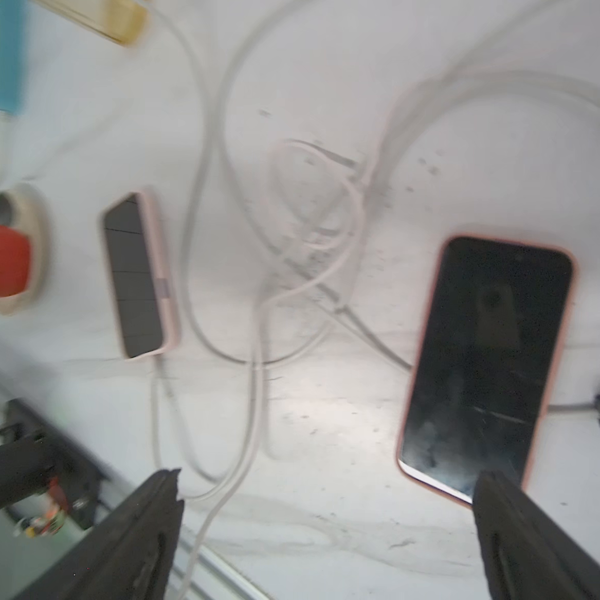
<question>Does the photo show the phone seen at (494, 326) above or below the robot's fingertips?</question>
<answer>above</answer>
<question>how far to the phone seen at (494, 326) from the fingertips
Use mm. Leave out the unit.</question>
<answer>154</answer>
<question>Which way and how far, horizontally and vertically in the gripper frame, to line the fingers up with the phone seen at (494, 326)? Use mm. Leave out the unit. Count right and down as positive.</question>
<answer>99, 23</answer>
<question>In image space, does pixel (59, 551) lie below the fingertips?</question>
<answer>yes</answer>
